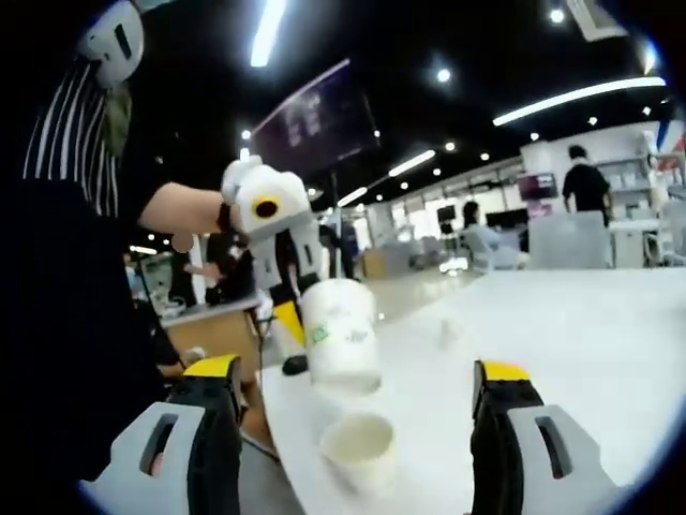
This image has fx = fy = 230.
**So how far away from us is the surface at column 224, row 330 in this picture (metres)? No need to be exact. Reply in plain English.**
The estimated depth of the surface at column 224, row 330 from the camera is 1.6 m.

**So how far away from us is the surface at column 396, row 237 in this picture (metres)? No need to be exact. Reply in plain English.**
The estimated depth of the surface at column 396, row 237 from the camera is 5.2 m.

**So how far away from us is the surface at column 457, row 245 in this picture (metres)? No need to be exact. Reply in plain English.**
The estimated depth of the surface at column 457, row 245 from the camera is 4.7 m.

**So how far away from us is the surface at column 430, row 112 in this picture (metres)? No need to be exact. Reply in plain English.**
The estimated depth of the surface at column 430, row 112 from the camera is 2.8 m.

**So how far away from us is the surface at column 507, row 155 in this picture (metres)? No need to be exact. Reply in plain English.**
The estimated depth of the surface at column 507, row 155 from the camera is 4.0 m.

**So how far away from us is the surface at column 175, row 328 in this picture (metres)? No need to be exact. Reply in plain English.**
The estimated depth of the surface at column 175, row 328 from the camera is 1.4 m.

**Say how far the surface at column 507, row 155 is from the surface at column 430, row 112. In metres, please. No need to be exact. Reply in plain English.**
A string stretched from the surface at column 507, row 155 to the surface at column 430, row 112 would measure 2.7 m.

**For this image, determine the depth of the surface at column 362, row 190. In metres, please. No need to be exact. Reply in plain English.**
The estimated depth of the surface at column 362, row 190 from the camera is 5.1 m.

